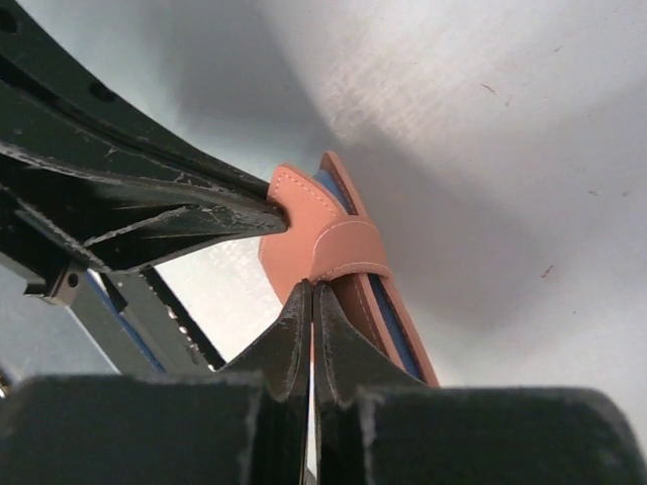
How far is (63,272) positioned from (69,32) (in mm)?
142

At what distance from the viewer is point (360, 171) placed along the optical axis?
0.600 feet

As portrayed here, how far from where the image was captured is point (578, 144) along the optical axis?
140 mm

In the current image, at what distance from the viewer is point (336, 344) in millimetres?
91

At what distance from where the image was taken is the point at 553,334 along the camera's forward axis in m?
0.17

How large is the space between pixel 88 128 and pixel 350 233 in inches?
3.75

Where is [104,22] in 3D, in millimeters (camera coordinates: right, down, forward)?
(-111, -111, 217)

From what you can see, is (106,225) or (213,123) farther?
(213,123)

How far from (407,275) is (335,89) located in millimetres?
84

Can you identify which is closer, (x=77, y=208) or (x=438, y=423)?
(x=438, y=423)

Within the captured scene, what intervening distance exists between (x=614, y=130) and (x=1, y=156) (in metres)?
0.19

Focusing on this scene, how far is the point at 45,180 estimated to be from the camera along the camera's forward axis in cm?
15.2

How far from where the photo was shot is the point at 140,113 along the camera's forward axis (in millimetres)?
158

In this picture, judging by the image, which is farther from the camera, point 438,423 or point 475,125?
point 475,125

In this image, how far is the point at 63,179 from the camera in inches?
6.20

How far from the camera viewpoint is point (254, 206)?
166 mm

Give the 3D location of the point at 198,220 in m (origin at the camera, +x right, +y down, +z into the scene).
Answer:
(-0.050, -0.009, 0.174)

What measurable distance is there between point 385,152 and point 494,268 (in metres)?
0.06

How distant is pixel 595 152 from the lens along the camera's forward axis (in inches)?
5.48

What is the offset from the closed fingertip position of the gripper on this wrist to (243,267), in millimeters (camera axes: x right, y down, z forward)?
(-41, -3, 95)

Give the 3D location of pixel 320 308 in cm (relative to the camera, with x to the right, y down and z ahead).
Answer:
(-0.1, 1.7, 11.5)

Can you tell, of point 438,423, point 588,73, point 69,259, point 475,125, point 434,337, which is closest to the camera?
point 438,423

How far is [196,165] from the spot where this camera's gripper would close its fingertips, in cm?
6.4

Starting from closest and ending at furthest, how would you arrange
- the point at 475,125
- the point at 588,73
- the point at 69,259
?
the point at 588,73 → the point at 475,125 → the point at 69,259

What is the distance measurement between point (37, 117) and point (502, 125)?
0.496 ft

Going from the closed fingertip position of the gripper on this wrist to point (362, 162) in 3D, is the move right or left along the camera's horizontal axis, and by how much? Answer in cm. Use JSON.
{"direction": "right", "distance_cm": 2.0}

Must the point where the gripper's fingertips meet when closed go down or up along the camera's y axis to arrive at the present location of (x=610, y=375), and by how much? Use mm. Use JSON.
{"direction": "down", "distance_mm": 34}
